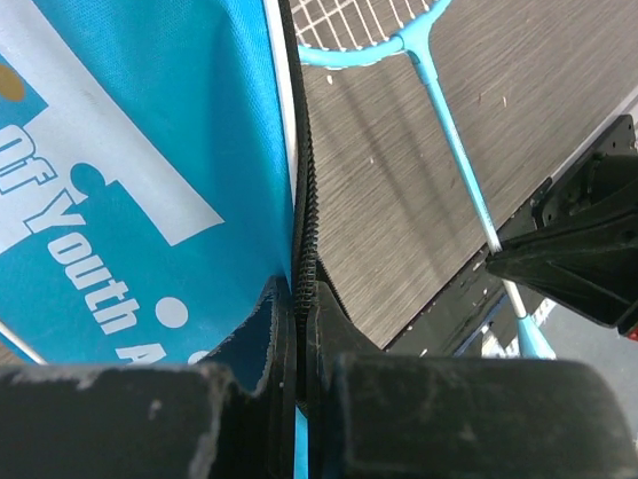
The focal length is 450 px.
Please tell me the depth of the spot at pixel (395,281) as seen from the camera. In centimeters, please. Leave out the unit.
33.9

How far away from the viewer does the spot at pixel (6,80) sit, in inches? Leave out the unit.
5.6

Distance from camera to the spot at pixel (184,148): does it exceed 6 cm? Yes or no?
Yes

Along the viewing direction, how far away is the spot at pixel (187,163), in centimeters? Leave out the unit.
13.9

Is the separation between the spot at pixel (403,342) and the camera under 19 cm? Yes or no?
No

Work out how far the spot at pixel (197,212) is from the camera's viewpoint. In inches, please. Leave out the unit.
5.8

